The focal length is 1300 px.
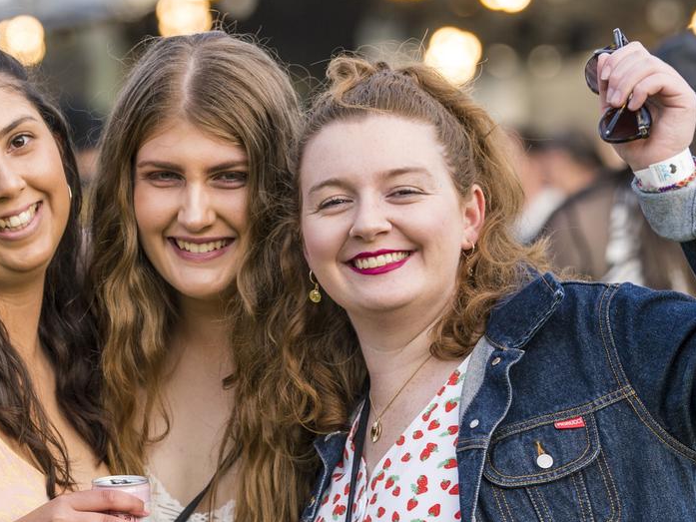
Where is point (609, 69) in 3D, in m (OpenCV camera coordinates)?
(0.43, -0.32, 2.19)

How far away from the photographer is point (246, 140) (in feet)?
9.96

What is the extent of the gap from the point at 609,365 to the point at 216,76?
1.24 metres

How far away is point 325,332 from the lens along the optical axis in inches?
118

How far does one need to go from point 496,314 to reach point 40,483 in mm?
1025

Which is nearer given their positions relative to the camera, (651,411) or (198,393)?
(651,411)

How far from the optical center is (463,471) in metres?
2.40

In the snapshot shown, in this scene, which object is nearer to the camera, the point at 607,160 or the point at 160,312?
the point at 160,312

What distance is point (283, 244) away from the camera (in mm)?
2997

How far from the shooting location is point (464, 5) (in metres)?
12.7

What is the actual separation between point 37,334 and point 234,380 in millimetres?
490

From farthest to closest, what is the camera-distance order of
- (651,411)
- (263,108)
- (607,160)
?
1. (607,160)
2. (263,108)
3. (651,411)

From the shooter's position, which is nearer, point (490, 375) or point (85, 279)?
point (490, 375)

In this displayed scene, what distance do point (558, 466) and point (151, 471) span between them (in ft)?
3.81

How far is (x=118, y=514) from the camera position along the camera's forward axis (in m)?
2.45

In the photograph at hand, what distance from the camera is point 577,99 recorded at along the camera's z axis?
1585 cm

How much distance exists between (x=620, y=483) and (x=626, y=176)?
1861 mm

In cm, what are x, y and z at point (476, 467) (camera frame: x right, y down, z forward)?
(23, 37, 239)

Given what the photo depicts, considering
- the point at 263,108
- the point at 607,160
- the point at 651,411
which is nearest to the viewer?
the point at 651,411

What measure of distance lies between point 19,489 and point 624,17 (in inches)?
455

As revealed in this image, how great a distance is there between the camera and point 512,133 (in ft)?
11.8

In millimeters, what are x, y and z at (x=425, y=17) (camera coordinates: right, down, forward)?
(791, -2483, 13295)

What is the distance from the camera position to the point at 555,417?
7.81 ft
